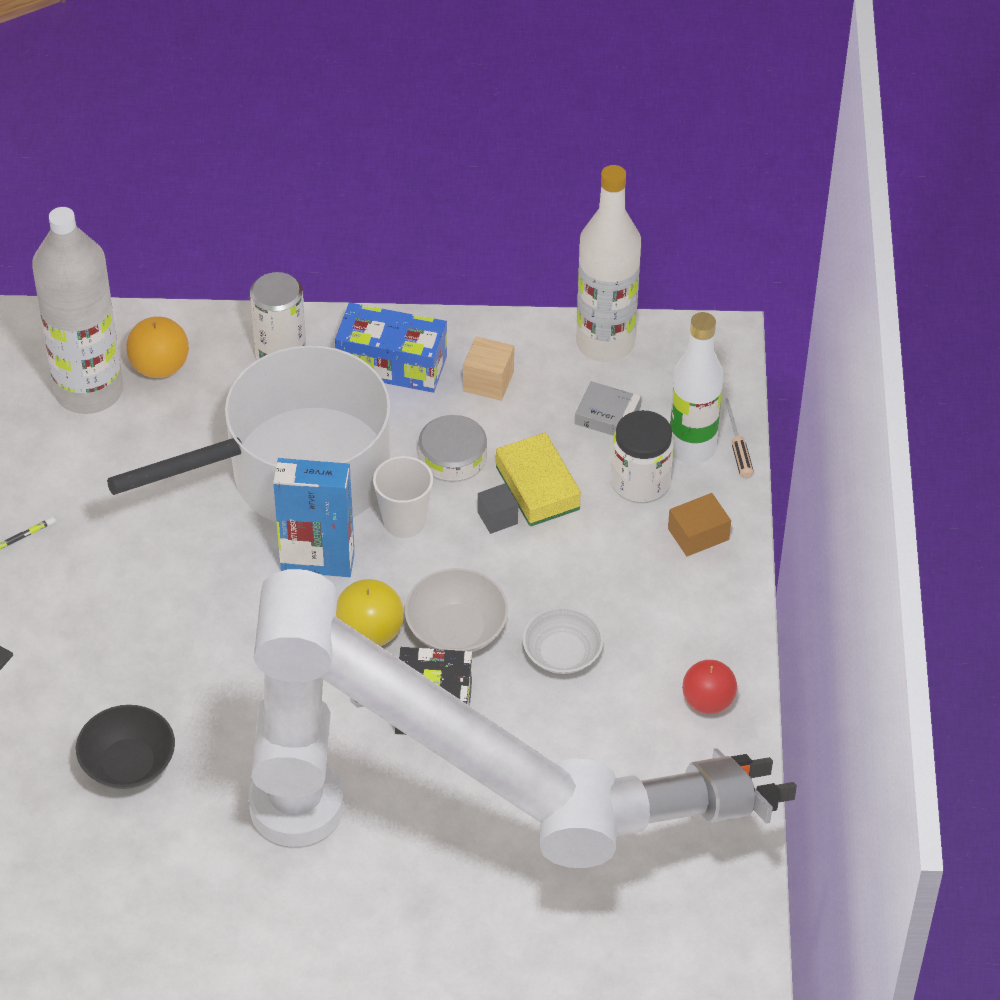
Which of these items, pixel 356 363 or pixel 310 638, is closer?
pixel 310 638

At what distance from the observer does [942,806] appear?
13.804 ft

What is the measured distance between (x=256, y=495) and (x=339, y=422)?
176 mm

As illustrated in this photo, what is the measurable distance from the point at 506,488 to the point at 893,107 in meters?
1.770

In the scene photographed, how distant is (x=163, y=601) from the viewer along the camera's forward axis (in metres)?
3.543

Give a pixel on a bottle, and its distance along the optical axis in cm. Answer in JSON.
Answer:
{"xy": [697, 394], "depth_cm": 357.8}

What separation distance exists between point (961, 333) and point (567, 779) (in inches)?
72.94

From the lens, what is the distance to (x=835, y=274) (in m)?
3.582

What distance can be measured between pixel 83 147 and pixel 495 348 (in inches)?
60.37

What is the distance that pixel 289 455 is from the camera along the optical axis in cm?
368.1

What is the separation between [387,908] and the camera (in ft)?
10.756

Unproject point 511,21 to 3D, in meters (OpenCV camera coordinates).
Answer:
(0.020, -0.848, 5.235)

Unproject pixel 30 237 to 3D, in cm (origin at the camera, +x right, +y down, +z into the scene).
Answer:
(-77.9, -43.5, 489.7)

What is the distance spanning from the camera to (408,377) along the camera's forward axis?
3740mm

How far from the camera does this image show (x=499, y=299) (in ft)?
15.801

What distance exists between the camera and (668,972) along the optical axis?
323.0cm

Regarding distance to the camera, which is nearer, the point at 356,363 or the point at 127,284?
the point at 356,363

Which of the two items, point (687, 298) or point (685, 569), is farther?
point (687, 298)

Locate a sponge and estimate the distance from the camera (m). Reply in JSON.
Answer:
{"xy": [538, 479], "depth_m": 3.618}
